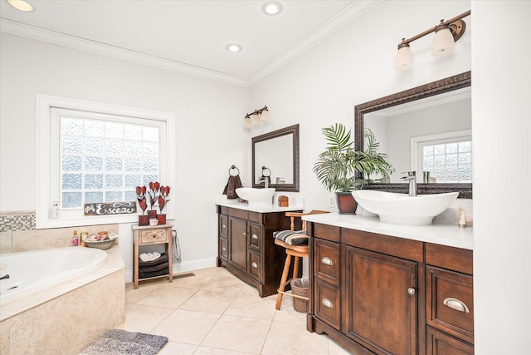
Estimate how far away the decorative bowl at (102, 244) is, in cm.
286.3
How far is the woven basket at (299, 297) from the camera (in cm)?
244.7
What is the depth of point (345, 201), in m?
2.215
